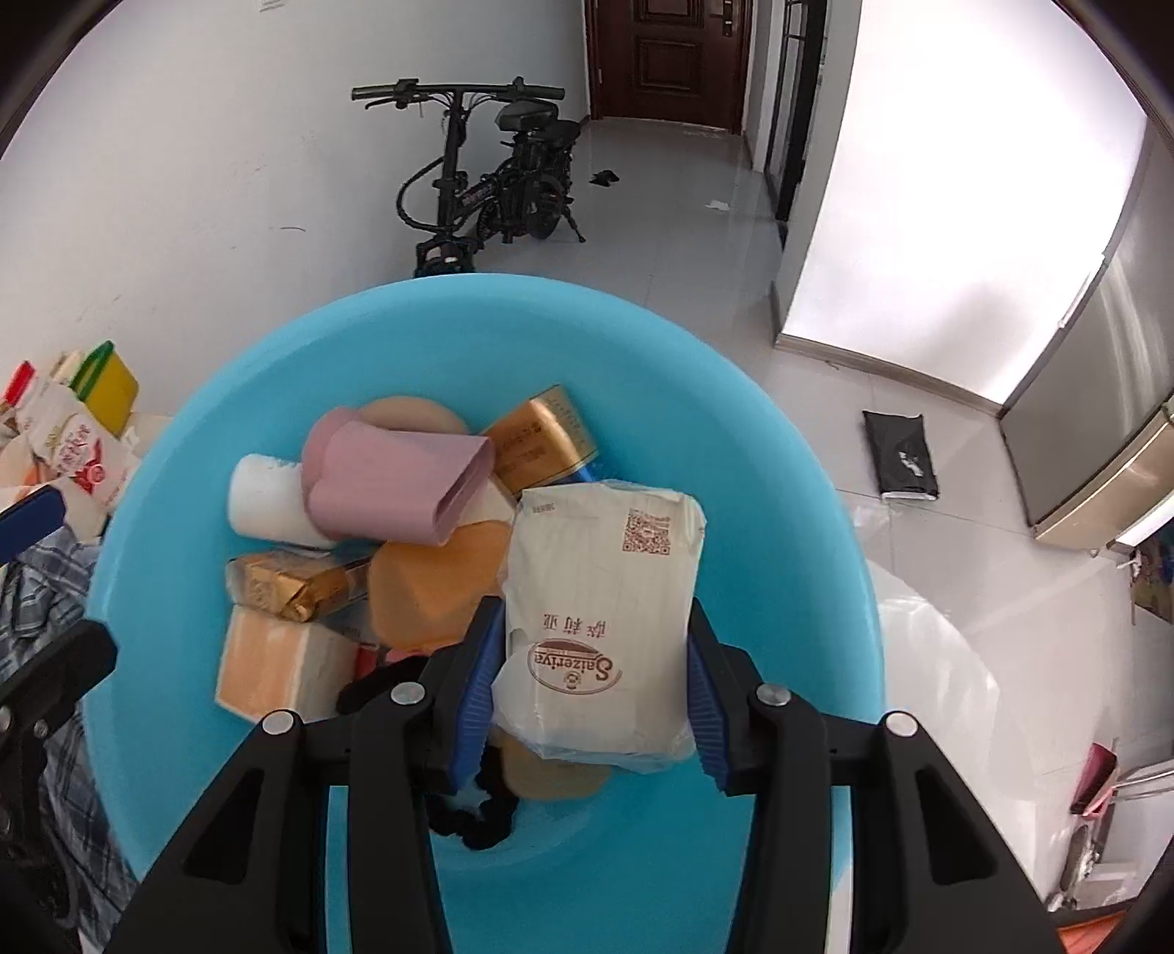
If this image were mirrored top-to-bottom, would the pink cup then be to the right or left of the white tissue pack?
left

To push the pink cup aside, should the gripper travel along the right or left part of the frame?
left

